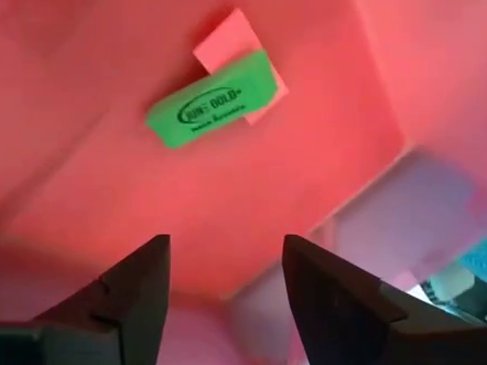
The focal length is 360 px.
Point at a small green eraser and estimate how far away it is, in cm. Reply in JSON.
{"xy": [236, 92], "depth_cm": 12.9}
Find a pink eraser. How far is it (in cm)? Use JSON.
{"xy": [231, 42], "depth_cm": 12.4}
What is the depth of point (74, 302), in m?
0.065
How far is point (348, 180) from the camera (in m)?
0.231
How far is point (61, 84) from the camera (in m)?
0.117
